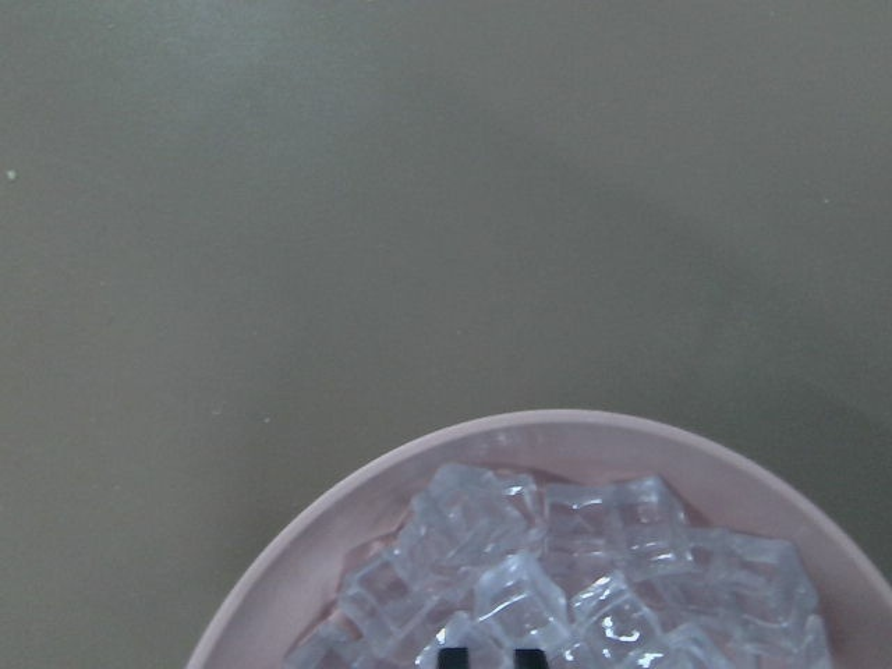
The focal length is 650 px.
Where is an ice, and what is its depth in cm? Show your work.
Pixel: (521, 602)
Opposite edges: (496, 632), (554, 583)
Apparent size = √((554 - 496)² + (632 - 583)²) = 76 px
True size ≈ 2.2 cm
Distance = focal length × true size / apparent size = 650 × 2.2 / 76 = 18.8 cm
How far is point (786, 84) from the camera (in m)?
0.324
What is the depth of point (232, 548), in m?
0.242
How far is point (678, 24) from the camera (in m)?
0.326
